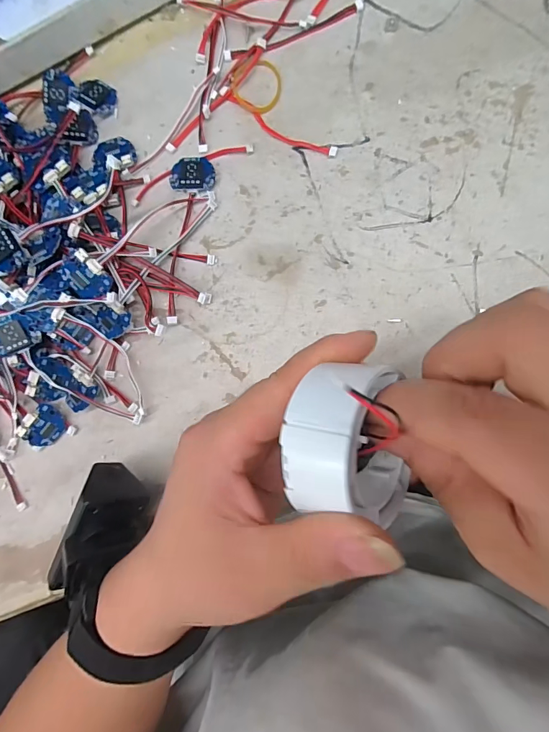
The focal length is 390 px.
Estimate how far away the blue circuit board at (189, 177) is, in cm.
24.5
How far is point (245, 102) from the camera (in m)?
0.24
